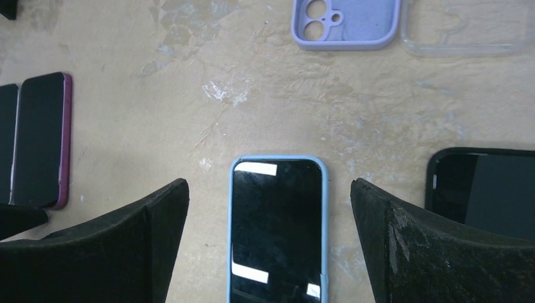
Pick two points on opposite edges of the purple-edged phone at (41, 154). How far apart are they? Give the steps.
Actual size: about 14.3 cm
Opposite edges: (39, 206), (46, 74)
Size in the image = sqrt((46 - 39)^2 + (206 - 74)^2) = 132 px
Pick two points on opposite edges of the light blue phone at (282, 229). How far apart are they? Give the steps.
Actual size: about 7.5 cm
Opposite edges: (228, 229), (327, 229)
Size in the image = 327 - 228 = 99 px
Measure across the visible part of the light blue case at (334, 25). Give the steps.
Actual size: about 7.6 cm
Opposite edges: (291, 25), (397, 25)
Size in the image = 397 - 291 = 106 px
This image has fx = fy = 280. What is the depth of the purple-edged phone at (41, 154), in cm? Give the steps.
Depth = focal length * actual size / size in the image = 280 * 14.3 / 132 = 30.3 cm
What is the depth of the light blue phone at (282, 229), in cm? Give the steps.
Depth = focal length * actual size / size in the image = 280 * 7.5 / 99 = 21.2 cm
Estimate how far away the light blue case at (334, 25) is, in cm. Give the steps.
Depth = focal length * actual size / size in the image = 280 * 7.6 / 106 = 20.1 cm
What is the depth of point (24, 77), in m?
0.321
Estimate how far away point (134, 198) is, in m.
0.257
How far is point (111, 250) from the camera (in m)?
0.078
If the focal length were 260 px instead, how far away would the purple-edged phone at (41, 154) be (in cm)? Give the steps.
Depth = focal length * actual size / size in the image = 260 * 14.3 / 132 = 28.2 cm
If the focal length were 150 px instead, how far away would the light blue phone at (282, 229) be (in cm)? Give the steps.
Depth = focal length * actual size / size in the image = 150 * 7.5 / 99 = 11.4 cm
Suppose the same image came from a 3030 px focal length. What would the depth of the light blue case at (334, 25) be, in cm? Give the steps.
Depth = focal length * actual size / size in the image = 3030 * 7.6 / 106 = 217.2 cm
